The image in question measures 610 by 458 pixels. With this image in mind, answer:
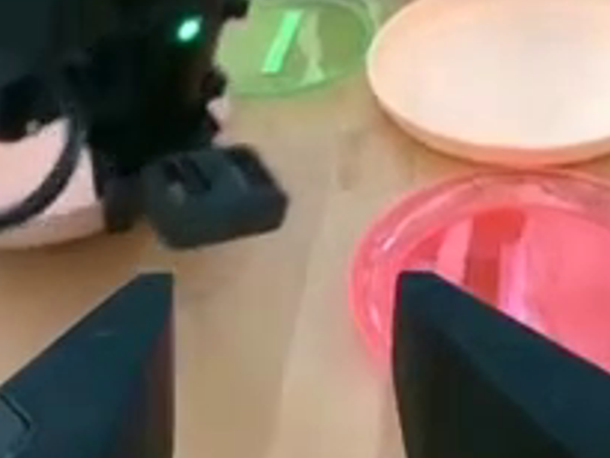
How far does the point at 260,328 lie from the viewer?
1.543 ft

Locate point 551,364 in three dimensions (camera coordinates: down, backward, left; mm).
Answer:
(11, -85, -21)

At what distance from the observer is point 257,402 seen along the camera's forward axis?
43.9 centimetres

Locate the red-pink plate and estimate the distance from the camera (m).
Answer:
(534,266), 0.476 m

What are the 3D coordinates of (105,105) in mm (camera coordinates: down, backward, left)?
(-48, -372, 79)

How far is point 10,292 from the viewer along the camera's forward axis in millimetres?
510

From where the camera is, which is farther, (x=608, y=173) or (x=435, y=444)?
(x=608, y=173)

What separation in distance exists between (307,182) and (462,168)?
0.278 feet

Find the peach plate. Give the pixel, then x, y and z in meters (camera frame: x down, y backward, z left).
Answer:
[534,60], at (-0.102, -0.598, -0.137)

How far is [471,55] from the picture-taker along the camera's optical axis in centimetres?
61.0

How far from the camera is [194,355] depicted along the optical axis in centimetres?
46.4

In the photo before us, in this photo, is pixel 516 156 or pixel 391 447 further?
pixel 516 156

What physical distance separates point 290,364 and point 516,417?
14.91 inches

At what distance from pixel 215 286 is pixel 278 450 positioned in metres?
0.105

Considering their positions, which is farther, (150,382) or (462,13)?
(462,13)

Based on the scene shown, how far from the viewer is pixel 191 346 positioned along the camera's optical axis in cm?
46.7

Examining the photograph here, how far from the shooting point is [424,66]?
609mm

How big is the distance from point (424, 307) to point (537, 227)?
40.9cm

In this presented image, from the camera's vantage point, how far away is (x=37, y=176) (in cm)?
57.6
